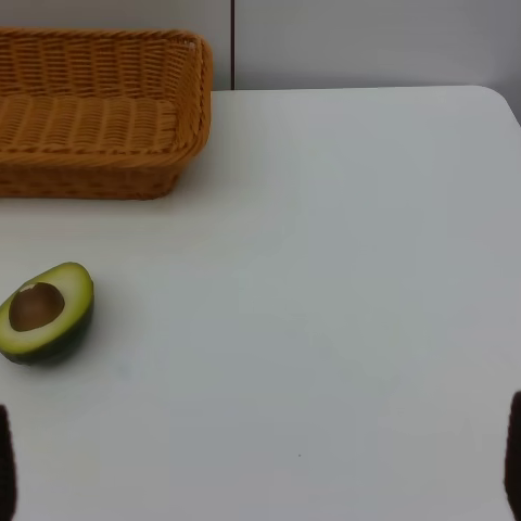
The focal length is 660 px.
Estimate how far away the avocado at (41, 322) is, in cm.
44.8
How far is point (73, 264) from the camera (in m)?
0.47
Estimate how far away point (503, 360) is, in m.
0.47
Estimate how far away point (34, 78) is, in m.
0.65
